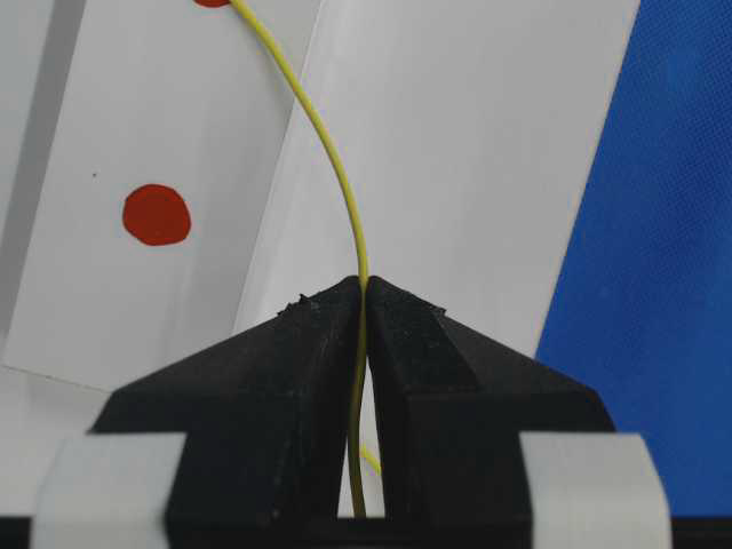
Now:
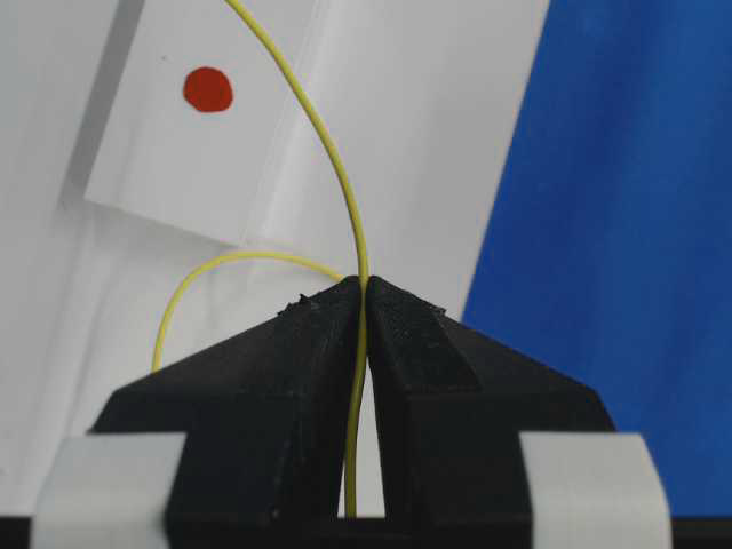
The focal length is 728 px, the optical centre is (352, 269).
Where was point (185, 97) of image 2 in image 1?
[126, 227]
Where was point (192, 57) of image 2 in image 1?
[133, 175]
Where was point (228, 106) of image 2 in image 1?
[185, 236]
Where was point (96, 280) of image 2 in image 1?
[34, 444]
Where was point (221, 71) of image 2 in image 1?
[173, 189]
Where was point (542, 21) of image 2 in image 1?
[616, 73]
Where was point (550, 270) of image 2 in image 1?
[615, 401]
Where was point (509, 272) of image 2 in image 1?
hidden
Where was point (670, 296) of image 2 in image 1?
out of view
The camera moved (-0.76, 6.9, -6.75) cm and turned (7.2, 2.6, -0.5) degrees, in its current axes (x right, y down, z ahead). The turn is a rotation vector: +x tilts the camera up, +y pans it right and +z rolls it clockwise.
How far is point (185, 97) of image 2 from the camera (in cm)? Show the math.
In image 1: (126, 227)
Lens distortion: small
With the camera's turn undone = (126, 227) rotated by (-7.2, -2.6, 0.5) degrees = (89, 317)
Shift in y = 317 − 97 = 220 px
Pixels from centre = 317 − 269 = 48 px
Depth = (focal length × move down − pixels from centre × move ahead) / shift = (728 × 6.9 − 48 × (-6.75)) / 220 = (5023.2 − (-324)) / 220 = 5347.2 / 220 = 24.3 cm
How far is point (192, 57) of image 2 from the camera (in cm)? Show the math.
In image 1: (133, 175)
Lens distortion: small
With the camera's turn undone = (133, 175) rotated by (-7.2, -2.6, 0.5) degrees = (99, 264)
Shift in y = 264 − 57 = 207 px
Pixels from centre = 264 − 269 = -5 px
Depth = (focal length × move down − pixels from centre × move ahead) / shift = (728 × 6.9 − (-5) × (-6.75)) / 207 = (5023.2 − 33.75) / 207 = 4989.45 / 207 = 24.1 cm
